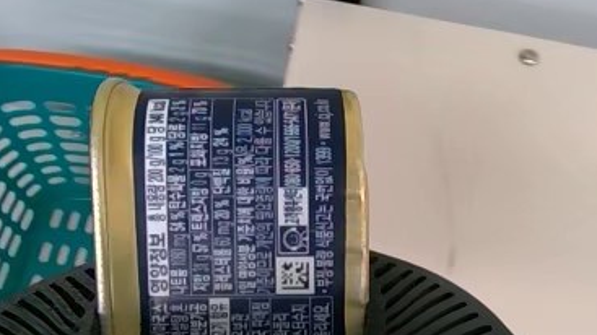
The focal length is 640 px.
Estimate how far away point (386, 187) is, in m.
0.42
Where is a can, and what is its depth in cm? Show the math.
Location: (230, 189)
Opposite edges: (101, 317), (365, 305)
Apparent size = sqrt((365 - 101)^2 + (317 - 305)^2) = 264 px
Actual size ≈ 4.7 cm
Depth = focal length * actual size / apparent size = 640 * 4.7 / 264 = 11.4 cm
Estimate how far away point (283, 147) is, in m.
0.11
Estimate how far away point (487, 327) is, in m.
0.11
